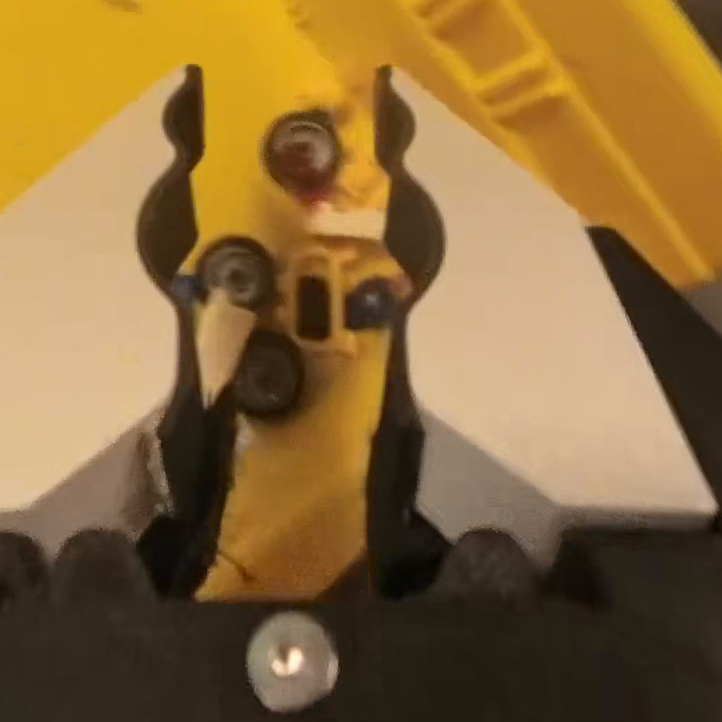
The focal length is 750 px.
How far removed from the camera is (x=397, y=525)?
20.7 cm

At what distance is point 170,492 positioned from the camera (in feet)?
0.25

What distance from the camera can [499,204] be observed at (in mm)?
98

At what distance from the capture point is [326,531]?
20.7cm

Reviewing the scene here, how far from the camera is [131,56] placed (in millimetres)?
177

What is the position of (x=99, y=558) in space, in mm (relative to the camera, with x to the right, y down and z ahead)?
(-21, 14, 64)

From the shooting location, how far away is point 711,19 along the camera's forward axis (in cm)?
22.7

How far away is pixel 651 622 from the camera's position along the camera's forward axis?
66 millimetres

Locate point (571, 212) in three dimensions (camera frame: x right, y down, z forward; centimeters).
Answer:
(2.7, -2.0, 9.8)

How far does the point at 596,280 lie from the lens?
3.54 inches

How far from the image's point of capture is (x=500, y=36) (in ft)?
0.44
